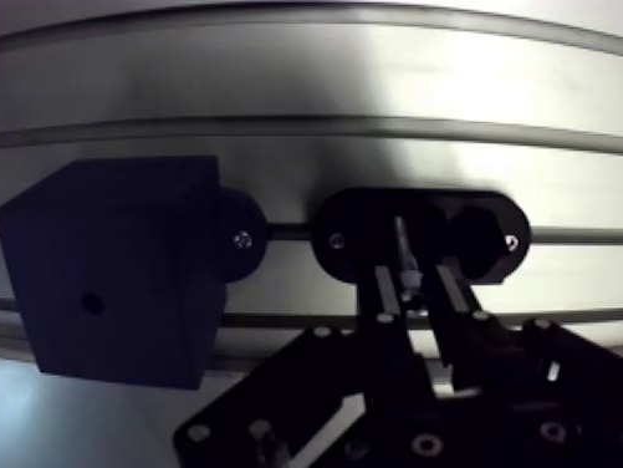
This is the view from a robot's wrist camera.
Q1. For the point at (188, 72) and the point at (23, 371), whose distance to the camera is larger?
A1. the point at (23, 371)

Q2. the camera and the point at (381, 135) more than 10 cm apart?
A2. yes

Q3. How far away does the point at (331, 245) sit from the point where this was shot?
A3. 21.5 cm

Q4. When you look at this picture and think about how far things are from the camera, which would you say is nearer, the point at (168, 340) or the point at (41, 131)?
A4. the point at (168, 340)

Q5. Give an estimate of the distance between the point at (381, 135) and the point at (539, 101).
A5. 7.6 cm

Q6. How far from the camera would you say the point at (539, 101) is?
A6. 19.4 cm

